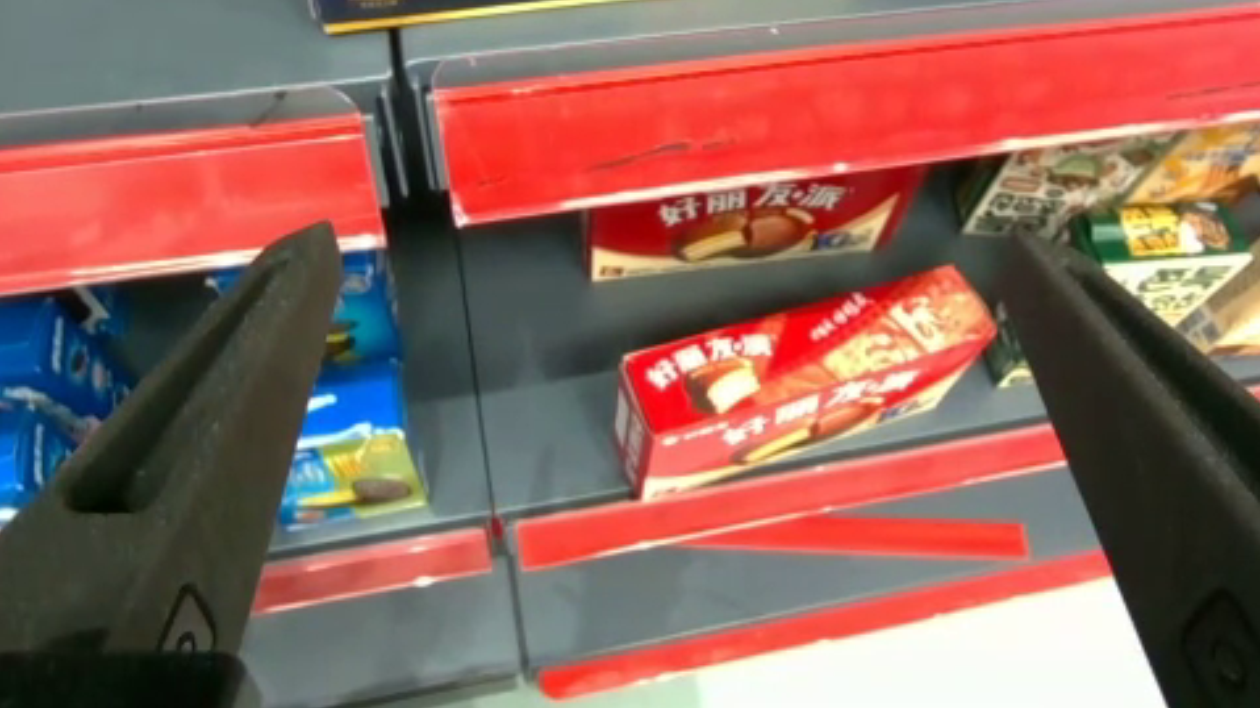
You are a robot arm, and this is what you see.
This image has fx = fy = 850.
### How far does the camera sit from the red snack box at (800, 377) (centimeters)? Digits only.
51.6

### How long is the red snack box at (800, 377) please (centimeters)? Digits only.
24.7

